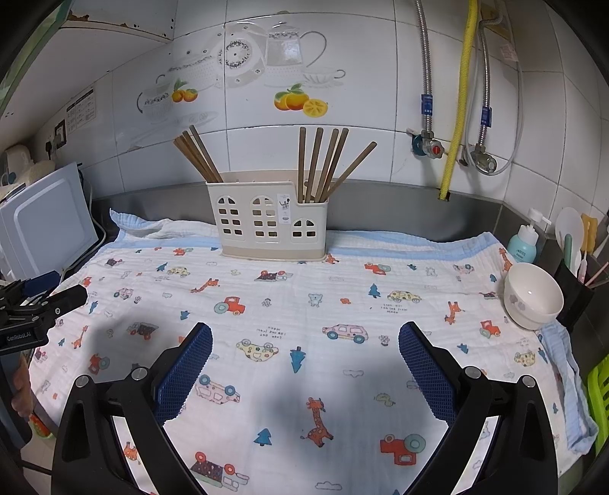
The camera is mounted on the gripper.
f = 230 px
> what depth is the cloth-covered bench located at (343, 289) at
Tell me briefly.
Its depth is about 341 mm.
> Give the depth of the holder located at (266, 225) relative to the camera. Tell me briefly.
It's 367 mm away.
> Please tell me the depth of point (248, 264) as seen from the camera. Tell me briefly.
Its depth is about 396 mm.
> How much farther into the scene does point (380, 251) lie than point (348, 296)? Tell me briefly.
It's 100 mm deeper.
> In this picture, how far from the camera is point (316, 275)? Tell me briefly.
The depth is 370 mm.
